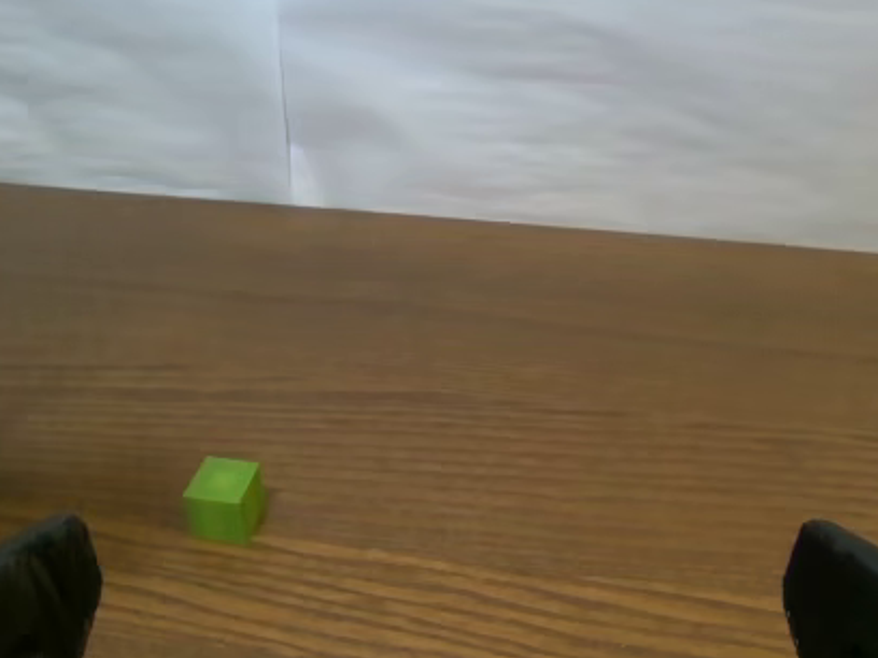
To grasp the small green plastic cube near <222, 495>, what opening width is needed?
[1] 0.035 meters [2] 0.008 meters [3] 0.071 meters [4] 0.017 meters
Answer:
1
Depth estimate for the small green plastic cube near <222, 495>, please.
[1] 0.305 meters [2] 0.440 meters [3] 0.146 meters [4] 0.211 meters
Answer:
1
